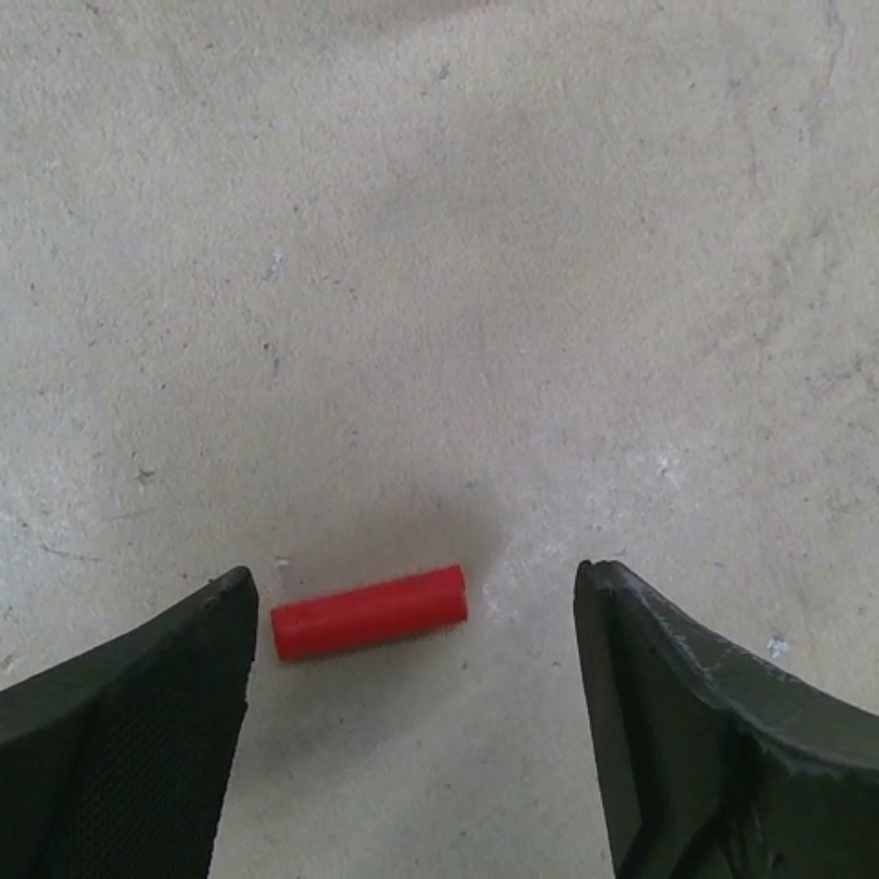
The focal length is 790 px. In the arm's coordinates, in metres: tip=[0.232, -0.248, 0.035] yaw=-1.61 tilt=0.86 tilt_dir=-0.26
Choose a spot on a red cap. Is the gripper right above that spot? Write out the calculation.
Red cap: at (370, 612)
Spot straight below the gripper: (406, 556)
Gap right in the image ≈ -0.008 m
Gap up in the image ≈ -0.011 m
Image right, in the arm's axes = (cos(yaw), sin(yaw)) = (cos(-1.61), sin(-1.61)) = (-0.039, -0.999)
Image up, in the arm's axes = (-sin(yaw), cos(yaw)) = (0.999, -0.039)
Move = gap right · image right + gap up · image up = -0.008 · (-0.039, -0.999) + (-0.011) · (0.999, -0.039) = (-0.011, 0.008) m
Goal = tip + move = (0.232, -0.248) + (-0.011, 0.008) = (0.221, -0.240) m
Length of the move = √((-0.011)² + 0.008²) = 0.014 m
Lined up (within 0.02 m)? 0.014 < 0.02, so yes
